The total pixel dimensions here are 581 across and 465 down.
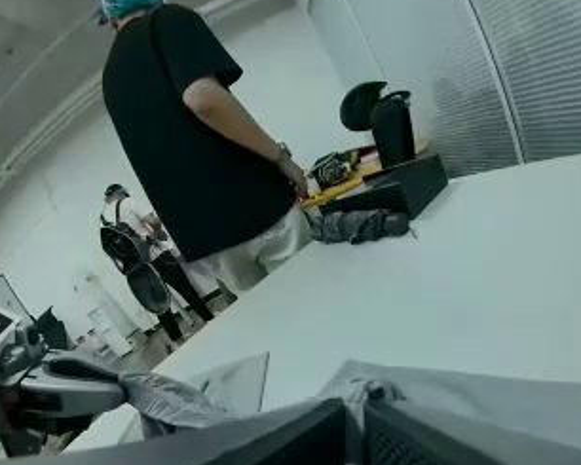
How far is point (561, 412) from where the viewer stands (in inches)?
3.87

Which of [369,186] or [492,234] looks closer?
[492,234]

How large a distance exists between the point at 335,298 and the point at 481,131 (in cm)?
116.5

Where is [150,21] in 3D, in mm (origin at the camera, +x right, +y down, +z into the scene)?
(-397, -555, 677)

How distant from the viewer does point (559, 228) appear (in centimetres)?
23.9

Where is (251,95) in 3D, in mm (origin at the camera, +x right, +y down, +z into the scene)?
(-427, -1368, 2828)

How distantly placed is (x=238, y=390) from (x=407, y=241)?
1.074 feet

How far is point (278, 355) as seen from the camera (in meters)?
0.34

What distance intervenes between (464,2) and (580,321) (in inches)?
47.17

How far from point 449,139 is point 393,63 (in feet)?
1.98

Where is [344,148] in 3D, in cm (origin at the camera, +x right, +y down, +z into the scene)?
(53.4, -86.8, 287.9)

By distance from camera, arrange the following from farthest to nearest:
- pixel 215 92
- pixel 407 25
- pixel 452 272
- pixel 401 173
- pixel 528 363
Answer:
pixel 407 25 > pixel 215 92 > pixel 401 173 > pixel 452 272 > pixel 528 363

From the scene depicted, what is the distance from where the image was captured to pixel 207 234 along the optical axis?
787mm

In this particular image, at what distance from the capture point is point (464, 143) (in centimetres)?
123.8

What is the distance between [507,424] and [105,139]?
374.4 centimetres

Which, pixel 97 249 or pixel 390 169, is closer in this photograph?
pixel 390 169

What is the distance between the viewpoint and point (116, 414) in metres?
0.43

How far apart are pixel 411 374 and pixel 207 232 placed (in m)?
0.67

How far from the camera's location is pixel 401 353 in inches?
8.95

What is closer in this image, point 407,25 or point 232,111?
point 232,111

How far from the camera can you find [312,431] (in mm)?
82

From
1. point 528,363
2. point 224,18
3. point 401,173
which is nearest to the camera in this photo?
point 528,363

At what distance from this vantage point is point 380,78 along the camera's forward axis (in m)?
1.83
